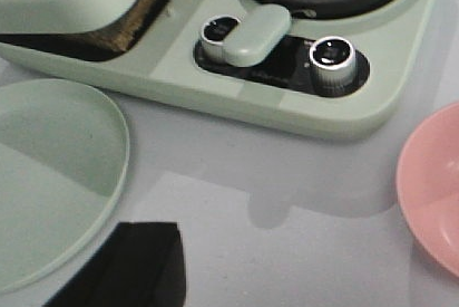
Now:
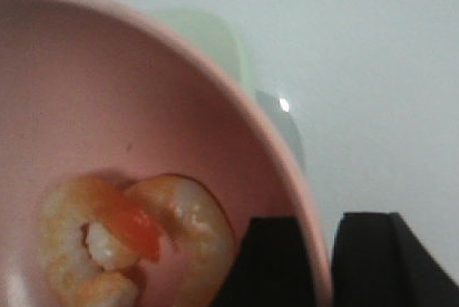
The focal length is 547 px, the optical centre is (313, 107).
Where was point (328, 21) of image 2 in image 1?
out of view
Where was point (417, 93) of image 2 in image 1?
out of view
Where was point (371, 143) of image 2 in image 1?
out of view
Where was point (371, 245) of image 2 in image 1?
on the gripper
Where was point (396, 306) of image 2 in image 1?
on the gripper
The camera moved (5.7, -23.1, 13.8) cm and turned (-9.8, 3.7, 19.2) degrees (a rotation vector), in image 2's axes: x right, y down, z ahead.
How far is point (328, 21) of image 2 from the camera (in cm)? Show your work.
Match in image 1: out of view, so can't triangulate
Depth by eye ≈ 37.8 cm
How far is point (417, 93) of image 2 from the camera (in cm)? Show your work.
Match in image 1: out of view, so can't triangulate
Depth by eye ≈ 34.1 cm
